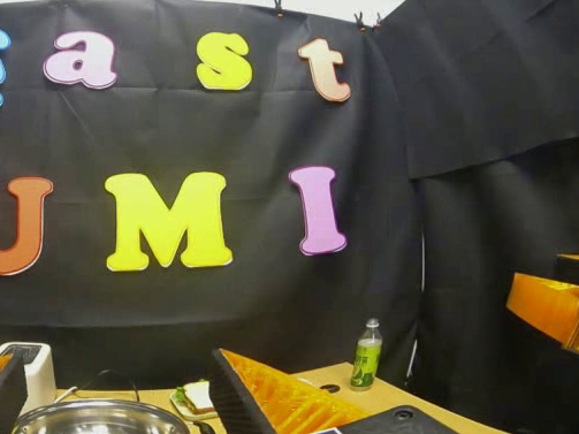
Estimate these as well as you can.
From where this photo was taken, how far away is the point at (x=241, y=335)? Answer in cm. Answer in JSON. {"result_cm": 99.0}
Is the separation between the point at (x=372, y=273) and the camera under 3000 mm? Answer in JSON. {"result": true}
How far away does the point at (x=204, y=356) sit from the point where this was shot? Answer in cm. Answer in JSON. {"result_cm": 94.3}
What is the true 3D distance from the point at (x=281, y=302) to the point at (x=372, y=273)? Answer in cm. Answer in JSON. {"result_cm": 31.7}
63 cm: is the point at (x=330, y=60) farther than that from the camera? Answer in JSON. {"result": true}
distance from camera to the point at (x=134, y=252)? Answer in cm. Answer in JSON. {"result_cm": 90.6}
